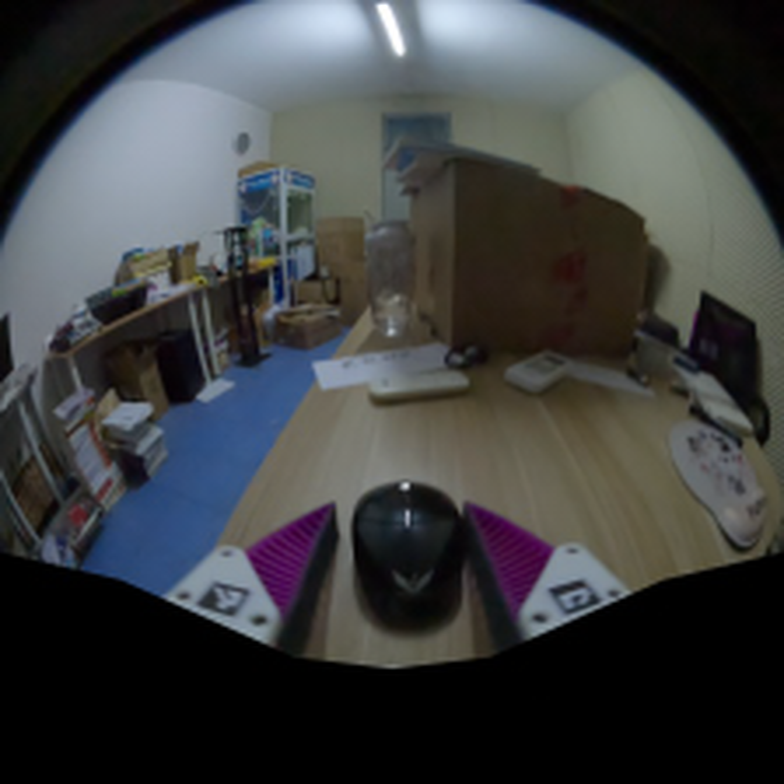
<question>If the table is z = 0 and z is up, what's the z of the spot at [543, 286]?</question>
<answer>12.2 centimeters.</answer>
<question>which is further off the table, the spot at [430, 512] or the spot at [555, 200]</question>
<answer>The spot at [555, 200].</answer>
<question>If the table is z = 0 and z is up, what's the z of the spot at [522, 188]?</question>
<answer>28.2 centimeters.</answer>
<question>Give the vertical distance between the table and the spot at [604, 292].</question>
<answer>12.8 centimeters.</answer>
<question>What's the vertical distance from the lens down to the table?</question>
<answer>17.9 centimeters.</answer>
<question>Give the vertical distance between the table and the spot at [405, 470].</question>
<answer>0.0 centimeters.</answer>
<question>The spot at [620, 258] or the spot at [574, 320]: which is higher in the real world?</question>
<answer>The spot at [620, 258].</answer>
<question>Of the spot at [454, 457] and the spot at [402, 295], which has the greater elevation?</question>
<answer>The spot at [402, 295].</answer>
